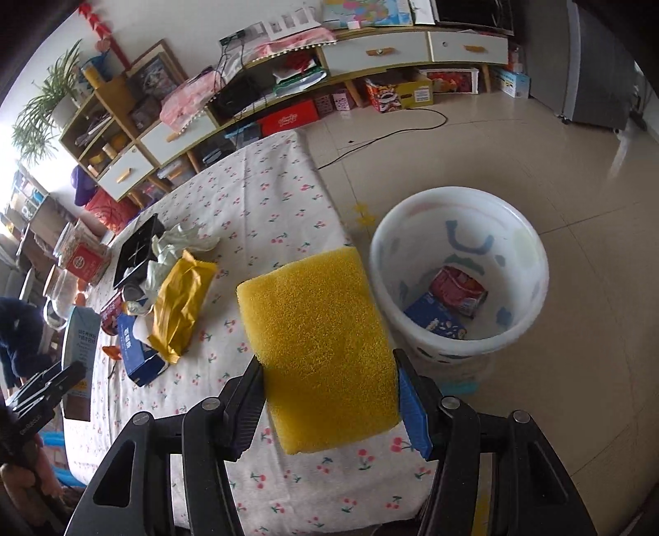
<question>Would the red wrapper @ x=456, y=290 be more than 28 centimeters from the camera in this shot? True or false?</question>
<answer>True.</answer>
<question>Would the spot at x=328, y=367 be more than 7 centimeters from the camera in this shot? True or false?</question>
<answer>True.</answer>
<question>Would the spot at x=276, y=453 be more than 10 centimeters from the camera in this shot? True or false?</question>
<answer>True.</answer>
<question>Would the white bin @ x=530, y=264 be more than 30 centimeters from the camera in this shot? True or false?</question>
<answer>False.</answer>
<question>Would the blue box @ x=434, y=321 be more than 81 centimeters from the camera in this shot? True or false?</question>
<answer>False.</answer>
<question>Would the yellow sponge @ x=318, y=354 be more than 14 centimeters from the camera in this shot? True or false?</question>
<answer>False.</answer>
